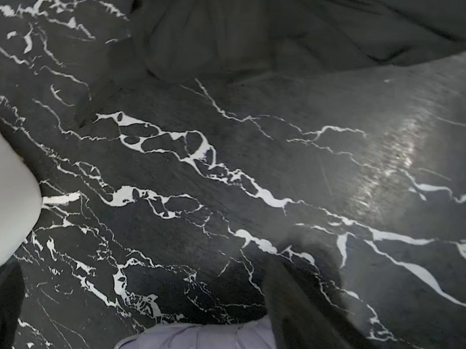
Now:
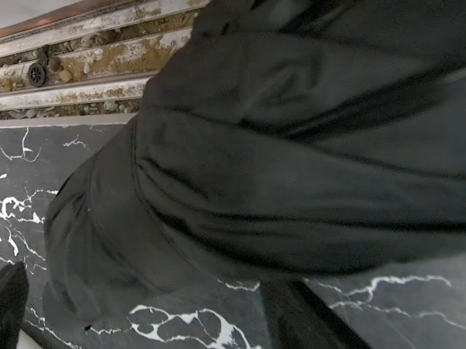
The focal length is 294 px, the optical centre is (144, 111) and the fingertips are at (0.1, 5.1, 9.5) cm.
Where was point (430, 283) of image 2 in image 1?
[355, 134]
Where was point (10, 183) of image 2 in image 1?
out of view
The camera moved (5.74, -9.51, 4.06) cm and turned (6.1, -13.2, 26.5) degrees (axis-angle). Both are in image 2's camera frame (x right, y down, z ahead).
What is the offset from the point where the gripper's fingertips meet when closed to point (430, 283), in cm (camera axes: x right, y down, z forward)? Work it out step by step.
Same point in image 1: (355, 134)
Lens distortion: small
Corrected for the turn = (355, 134) rotated by (-6.1, 13.2, -26.5) degrees = (469, 37)
Parallax in y = 37 - 283 = -246 px
Pixels from centre = 37 - 111 = -74 px
Depth = (focal length × move down - pixels from centre × move ahead) / parallax = (294 × (-9.51) - (-74) × 4.06) / (-246) = (-2795.94 - (-300.44)) / (-246) = -2495.5 / (-246) = 10.1 cm
Right of the camera ≈ 9.9 cm
Down from the camera ≈ 5.5 cm
Offset = (right, down, depth) - fingertips = (9.9, 5.5, 10.1) - (0.1, 5.1, 9.5) = (9.8, 0.4, 0.6) cm
Between the fingers? no
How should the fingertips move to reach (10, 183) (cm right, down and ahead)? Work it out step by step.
Same point in image 1: out of view, so can't triangulate
Estimated depth ≈ 22.1 cm
Right of the camera ≈ -10.1 cm
Down from the camera ≈ 5.1 cm
Offset = (right, down, depth) - fingertips = (-10.1, 5.1, 22.1) - (0.1, 5.1, 9.5) = (-10.2, 0.0, 12.6) cm
Between the fingers? no
